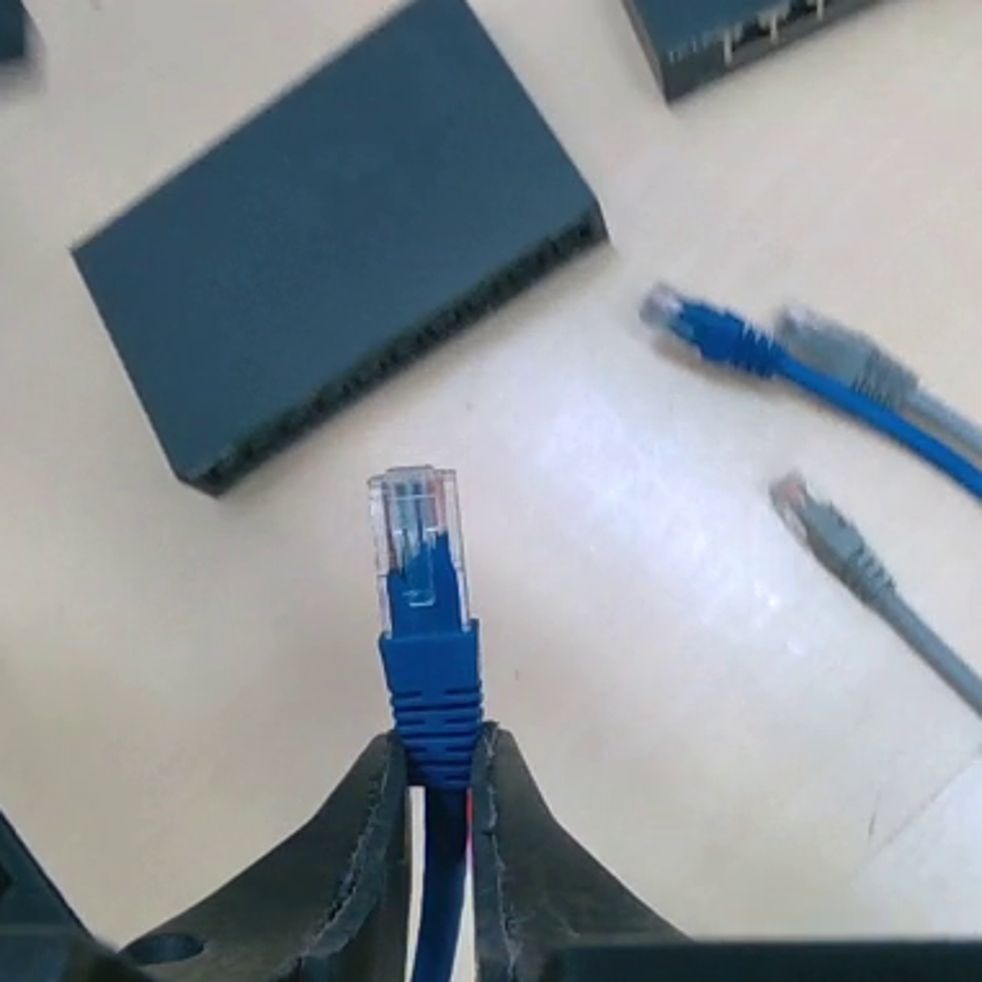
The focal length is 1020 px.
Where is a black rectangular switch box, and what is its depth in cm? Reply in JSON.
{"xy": [400, 194], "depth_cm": 31.8}
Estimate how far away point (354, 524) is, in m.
0.333
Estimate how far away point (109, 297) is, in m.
0.342
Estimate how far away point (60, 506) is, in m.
0.364
